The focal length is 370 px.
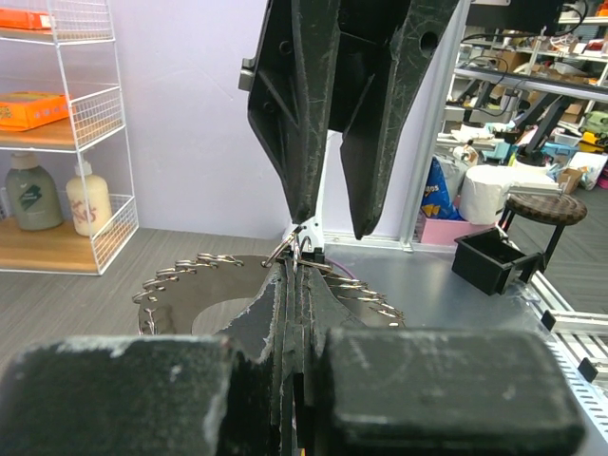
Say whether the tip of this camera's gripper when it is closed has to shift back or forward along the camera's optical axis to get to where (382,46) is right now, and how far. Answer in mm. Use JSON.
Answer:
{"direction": "forward", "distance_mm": 19}

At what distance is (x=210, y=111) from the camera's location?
0.78m

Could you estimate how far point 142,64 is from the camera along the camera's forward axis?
728 millimetres

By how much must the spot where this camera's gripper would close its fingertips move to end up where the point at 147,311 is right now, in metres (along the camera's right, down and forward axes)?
(-0.069, 0.019, 0.022)

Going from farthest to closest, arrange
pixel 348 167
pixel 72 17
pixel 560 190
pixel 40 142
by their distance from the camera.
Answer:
pixel 560 190 > pixel 72 17 > pixel 40 142 > pixel 348 167

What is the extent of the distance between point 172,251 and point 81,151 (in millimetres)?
275

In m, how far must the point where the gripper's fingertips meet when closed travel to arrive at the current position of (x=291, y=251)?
0.01

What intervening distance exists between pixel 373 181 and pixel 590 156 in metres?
4.85

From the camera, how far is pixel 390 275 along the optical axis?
789 mm

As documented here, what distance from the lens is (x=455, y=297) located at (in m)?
0.74

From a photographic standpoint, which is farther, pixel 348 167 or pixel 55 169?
pixel 55 169

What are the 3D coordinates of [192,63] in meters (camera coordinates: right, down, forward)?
(-0.221, -0.329, 0.730)

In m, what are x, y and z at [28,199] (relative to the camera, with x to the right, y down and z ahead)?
(-0.576, -0.064, 0.767)

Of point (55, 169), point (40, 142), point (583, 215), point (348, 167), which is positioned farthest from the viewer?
point (583, 215)

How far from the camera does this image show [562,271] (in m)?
2.34

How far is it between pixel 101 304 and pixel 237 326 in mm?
657

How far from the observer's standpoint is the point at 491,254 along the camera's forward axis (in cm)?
82.3

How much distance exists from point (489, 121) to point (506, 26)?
0.670ft

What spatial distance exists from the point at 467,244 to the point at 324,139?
0.71 metres

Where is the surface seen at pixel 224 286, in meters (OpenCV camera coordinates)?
(-0.035, 0.024, 0.161)

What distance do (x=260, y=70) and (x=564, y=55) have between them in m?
5.40

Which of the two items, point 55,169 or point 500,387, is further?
point 55,169

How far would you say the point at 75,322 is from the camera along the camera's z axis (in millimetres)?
601

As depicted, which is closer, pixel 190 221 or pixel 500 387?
pixel 500 387

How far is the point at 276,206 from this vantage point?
87.2 cm

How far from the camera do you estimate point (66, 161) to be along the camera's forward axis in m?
0.80

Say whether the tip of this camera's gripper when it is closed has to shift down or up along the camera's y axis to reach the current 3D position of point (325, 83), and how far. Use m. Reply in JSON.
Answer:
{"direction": "up", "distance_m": 0.073}
